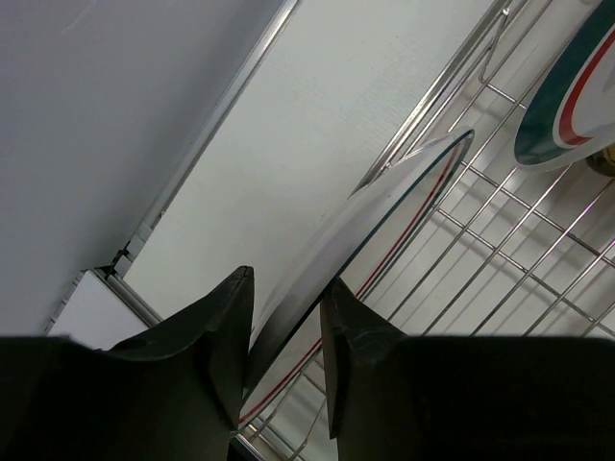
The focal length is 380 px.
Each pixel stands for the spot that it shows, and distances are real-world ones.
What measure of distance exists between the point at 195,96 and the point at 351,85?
0.16m

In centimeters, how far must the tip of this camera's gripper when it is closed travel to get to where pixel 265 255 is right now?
21.6

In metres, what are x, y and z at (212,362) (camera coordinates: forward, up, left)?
(0.074, -0.025, 0.017)

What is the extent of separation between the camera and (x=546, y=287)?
0.28 metres

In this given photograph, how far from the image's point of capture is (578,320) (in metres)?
0.29

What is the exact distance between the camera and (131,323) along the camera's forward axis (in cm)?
40.4

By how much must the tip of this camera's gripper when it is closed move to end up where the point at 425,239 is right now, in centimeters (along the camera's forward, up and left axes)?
(15.8, 1.2, -10.7)

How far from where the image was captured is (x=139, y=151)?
0.37m

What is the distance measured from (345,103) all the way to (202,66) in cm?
14.3

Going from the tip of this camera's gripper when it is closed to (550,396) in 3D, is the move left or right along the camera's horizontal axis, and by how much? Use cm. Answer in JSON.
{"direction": "right", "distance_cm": 2.6}

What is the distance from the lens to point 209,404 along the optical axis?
0.07 meters

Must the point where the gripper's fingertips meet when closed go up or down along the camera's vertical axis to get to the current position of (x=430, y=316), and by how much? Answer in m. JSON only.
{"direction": "down", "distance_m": 0.051}

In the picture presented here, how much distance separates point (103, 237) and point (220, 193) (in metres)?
0.15

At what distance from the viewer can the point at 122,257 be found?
43.7cm

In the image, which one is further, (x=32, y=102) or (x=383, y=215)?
(x=32, y=102)

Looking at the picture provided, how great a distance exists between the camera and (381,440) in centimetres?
4.4

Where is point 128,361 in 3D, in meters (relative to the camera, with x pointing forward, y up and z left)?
(0.043, -0.015, 0.020)

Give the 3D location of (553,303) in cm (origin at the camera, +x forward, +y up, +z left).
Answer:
(28.6, -5.3, -19.4)

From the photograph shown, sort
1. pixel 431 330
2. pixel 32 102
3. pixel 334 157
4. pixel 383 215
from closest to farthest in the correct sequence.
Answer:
pixel 383 215
pixel 32 102
pixel 431 330
pixel 334 157

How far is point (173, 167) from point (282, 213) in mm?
148

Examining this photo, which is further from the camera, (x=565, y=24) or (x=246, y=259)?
(x=246, y=259)

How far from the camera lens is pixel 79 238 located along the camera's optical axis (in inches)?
15.33

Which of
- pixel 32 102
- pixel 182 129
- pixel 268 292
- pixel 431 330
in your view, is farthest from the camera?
pixel 182 129

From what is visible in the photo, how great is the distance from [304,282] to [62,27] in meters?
0.25

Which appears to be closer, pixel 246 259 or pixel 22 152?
pixel 22 152

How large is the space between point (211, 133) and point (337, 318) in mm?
336

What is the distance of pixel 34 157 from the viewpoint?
0.29m
